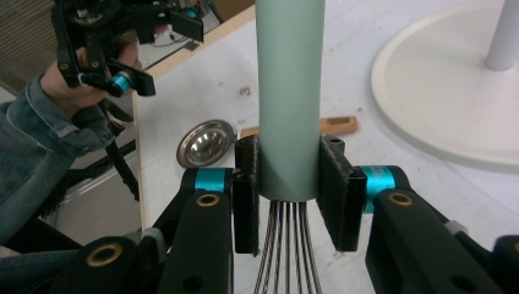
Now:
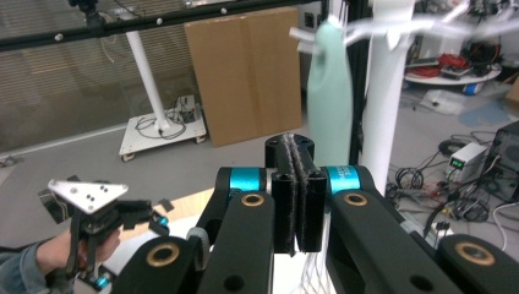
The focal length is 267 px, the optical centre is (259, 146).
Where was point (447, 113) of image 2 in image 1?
out of view
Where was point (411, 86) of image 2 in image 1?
out of view
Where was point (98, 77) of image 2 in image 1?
out of view
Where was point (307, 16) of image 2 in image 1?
out of view
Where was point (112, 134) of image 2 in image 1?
hidden
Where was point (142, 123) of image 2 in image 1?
hidden
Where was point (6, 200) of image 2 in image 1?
hidden
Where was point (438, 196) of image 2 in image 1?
out of view
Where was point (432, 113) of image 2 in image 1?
out of view
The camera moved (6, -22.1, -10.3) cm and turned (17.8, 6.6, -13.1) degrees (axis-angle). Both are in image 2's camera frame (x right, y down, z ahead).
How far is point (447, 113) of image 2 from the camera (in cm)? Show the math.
In image 1: out of view, so can't triangulate
Depth by eye ≈ 206.7 cm
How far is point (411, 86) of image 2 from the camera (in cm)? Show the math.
In image 1: out of view, so can't triangulate
Depth by eye ≈ 251.2 cm
